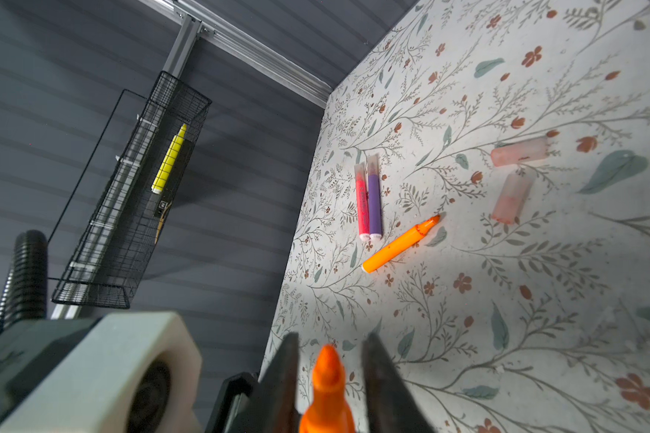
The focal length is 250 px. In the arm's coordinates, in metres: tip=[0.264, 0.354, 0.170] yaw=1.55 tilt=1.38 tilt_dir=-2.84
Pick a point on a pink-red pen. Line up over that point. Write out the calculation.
Pink-red pen: at (361, 202)
Going straight down, the gripper lands at: (329, 347)
Gap right in the image ≈ -0.124 m (as if seen from straight overhead; perspective puts the point's pixel right of the landing spot)
Gap up in the image ≈ 0.227 m
Image right, in the arm's axes = (cos(yaw), sin(yaw)) = (cos(1.55), sin(1.55)) = (0.021, 1.000)
Image up, in the arm's axes = (-sin(yaw), cos(yaw)) = (-1.000, 0.021)
Move = gap right × image right + gap up × image up = -0.124 × (0.021, 1.000) + 0.227 × (-1.000, 0.021) = (-0.230, -0.119) m
Goal = tip + move = (0.264, 0.354) + (-0.230, -0.119) = (0.034, 0.235) m
Length of the move = √((-0.230)² + (-0.119)²) = 0.259 m
Lined up already (within 0.02 m)? 0.259 ≥ 0.02, so no
